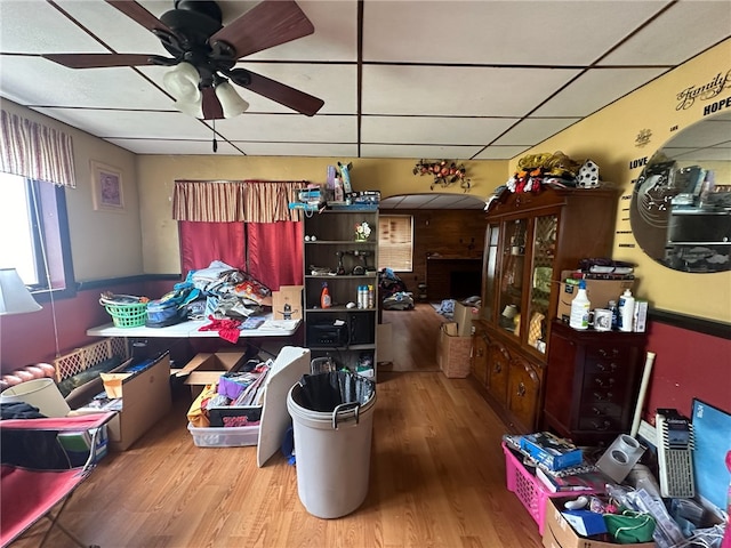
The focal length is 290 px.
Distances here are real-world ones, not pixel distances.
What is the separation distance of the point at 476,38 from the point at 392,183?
1883 mm

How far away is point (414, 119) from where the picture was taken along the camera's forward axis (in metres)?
2.14

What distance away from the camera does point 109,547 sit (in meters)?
1.40

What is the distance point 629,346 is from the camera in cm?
167

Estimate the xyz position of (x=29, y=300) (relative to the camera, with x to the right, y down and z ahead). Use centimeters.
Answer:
(-197, 16, 170)

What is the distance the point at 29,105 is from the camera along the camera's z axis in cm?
199

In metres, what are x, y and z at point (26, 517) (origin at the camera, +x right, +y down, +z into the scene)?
(-1.39, 1.00, 1.19)

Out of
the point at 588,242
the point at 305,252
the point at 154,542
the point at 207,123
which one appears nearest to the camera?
the point at 154,542

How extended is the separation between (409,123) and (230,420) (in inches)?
101

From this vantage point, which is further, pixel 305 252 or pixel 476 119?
pixel 305 252

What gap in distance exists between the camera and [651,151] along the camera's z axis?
169 centimetres

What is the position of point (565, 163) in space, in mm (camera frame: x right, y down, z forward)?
(1331, -732, 1928)

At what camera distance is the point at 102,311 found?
2.61 m

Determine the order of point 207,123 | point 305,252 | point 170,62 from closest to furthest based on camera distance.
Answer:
point 170,62 < point 207,123 < point 305,252

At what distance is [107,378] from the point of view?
224 cm

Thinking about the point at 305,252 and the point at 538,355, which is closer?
the point at 538,355

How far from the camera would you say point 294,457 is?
77.4 inches

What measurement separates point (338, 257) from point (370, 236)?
0.41 meters

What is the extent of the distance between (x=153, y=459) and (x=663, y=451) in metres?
3.00

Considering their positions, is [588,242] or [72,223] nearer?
[588,242]

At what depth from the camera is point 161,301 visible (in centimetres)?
266

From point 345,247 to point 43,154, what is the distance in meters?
2.42

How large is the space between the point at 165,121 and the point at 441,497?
3205 mm
